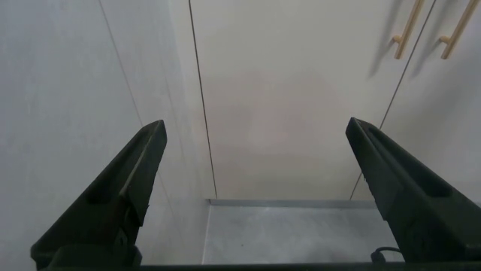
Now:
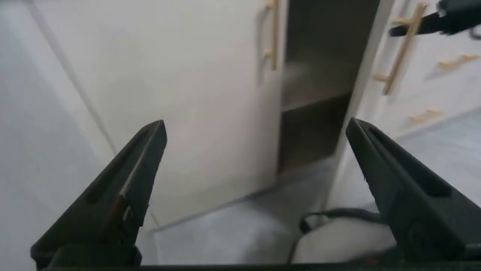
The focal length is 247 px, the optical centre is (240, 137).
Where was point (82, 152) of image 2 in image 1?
[177, 96]
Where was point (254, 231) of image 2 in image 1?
[309, 243]
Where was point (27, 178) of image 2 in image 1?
[134, 87]
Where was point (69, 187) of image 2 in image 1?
[160, 117]
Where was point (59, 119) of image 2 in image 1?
[170, 58]
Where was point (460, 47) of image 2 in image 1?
out of view
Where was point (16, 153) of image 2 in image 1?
[133, 61]
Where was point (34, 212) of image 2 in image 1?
[130, 118]
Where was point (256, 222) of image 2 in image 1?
[314, 234]
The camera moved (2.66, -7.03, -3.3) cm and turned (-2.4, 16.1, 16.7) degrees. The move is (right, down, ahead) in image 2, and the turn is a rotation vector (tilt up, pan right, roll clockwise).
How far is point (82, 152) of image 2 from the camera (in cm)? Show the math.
Same point in image 1: (177, 96)
Lens distortion: small
Corrected for the turn = (177, 96) rotated by (2.4, -16.1, -16.7) degrees = (83, 113)
Shift in y = 113 - 152 = -39 px
Pixels from centre = 113 - 137 = -24 px
Depth = (focal length * move down - pixels from centre * move ahead) / shift = (247 * (-7.03) - (-24) * (-3.3)) / (-39) = (-1736.41 - 79.2) / (-39) = -1815.61 / (-39) = 46.6 cm
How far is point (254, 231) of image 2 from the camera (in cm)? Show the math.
Same point in image 1: (309, 243)
Lens distortion: small
Corrected for the turn = (309, 243) rotated by (2.4, -16.1, -16.7) degrees = (262, 213)
Shift in y = 213 - 231 = -18 px
Pixels from centre = 213 - 137 = 76 px
Depth = (focal length * move down - pixels from centre * move ahead) / shift = (247 * (-7.03) - 76 * (-3.3)) / (-18) = (-1736.41 - (-250.8)) / (-18) = -1485.61 / (-18) = 82.5 cm
